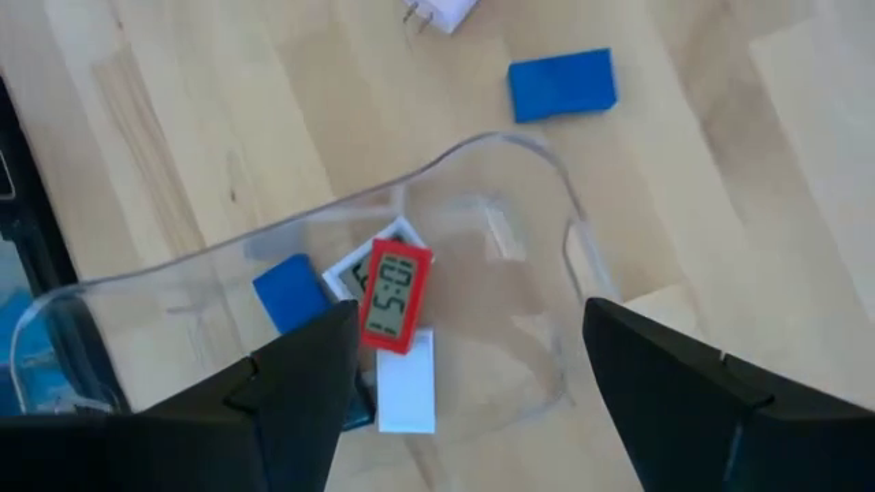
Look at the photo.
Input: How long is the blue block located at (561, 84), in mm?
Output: ~63 millimetres
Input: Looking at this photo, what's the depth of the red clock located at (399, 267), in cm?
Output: ~25.6 centimetres
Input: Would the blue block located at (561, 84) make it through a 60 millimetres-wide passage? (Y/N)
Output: Y
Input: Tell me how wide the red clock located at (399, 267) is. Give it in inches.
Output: ~1.3 inches
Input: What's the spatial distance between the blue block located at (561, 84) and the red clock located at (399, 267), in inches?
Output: ~5.9 inches
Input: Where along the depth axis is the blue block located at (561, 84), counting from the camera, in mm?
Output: ~274 millimetres
